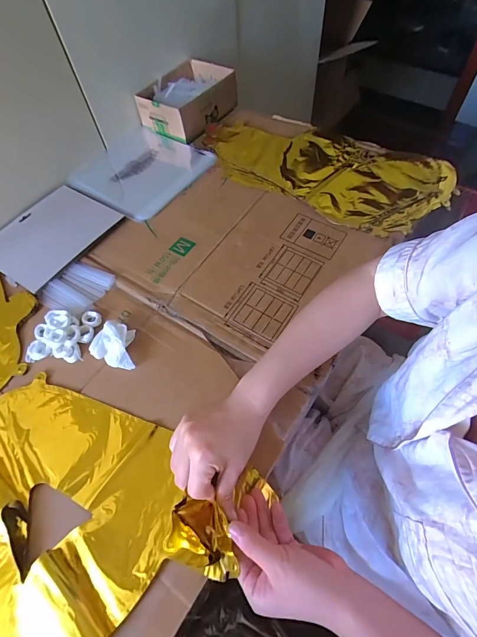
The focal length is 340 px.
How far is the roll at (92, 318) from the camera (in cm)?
48.0
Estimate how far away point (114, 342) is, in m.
0.433
